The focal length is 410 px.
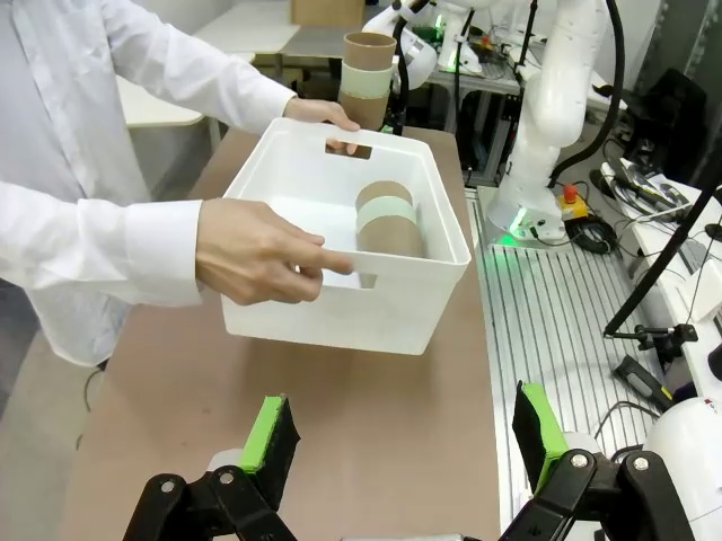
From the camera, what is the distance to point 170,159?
2237 millimetres

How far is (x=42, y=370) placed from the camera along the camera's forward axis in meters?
1.402

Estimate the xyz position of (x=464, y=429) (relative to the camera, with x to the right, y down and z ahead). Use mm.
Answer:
(145, 216, 541)

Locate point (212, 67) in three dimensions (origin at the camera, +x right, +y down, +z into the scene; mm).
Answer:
(-236, -333, 560)

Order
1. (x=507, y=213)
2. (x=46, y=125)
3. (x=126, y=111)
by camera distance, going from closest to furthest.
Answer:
(x=46, y=125) < (x=507, y=213) < (x=126, y=111)

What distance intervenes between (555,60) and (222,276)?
0.771 meters

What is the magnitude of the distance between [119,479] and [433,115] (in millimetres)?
2726

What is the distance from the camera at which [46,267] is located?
1.020 ft

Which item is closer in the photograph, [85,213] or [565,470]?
[565,470]

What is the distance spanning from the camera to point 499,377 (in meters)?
0.754

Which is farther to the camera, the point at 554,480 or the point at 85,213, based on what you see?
the point at 85,213

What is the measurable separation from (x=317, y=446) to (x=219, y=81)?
56.1 cm

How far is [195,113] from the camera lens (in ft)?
3.560

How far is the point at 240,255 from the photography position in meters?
0.306

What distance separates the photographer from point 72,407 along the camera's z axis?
1320 millimetres

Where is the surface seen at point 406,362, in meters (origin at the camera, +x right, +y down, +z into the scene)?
(0.068, 0.128, 0.608)

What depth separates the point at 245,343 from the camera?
0.606m

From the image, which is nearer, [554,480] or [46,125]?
[554,480]

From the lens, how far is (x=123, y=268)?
31.4 cm

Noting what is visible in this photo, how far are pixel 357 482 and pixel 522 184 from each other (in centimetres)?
77.5

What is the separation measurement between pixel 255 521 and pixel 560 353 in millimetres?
855

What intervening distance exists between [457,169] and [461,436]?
64.5 cm

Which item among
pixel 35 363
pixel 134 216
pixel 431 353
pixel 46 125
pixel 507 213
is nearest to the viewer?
pixel 134 216
